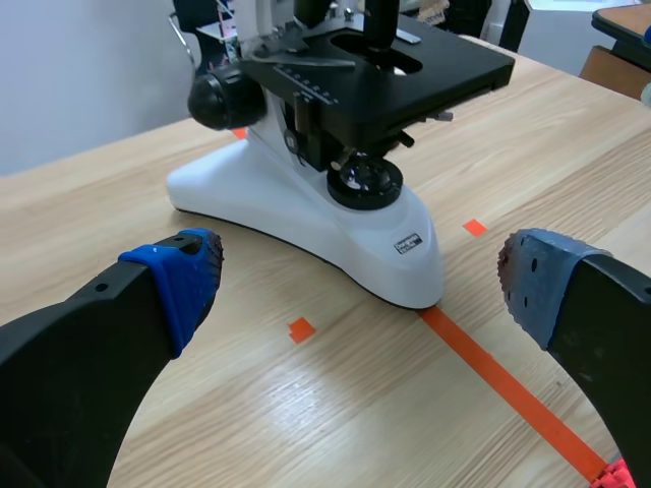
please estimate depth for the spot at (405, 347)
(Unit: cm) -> Maybe 32.3 centimeters.
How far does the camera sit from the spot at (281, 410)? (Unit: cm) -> The spot at (281, 410) sits about 28.9 centimeters away.
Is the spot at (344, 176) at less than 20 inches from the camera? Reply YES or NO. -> YES
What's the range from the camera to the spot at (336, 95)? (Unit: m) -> The depth is 0.226 meters.
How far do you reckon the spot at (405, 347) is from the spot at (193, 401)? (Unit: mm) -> Just about 167 millimeters.
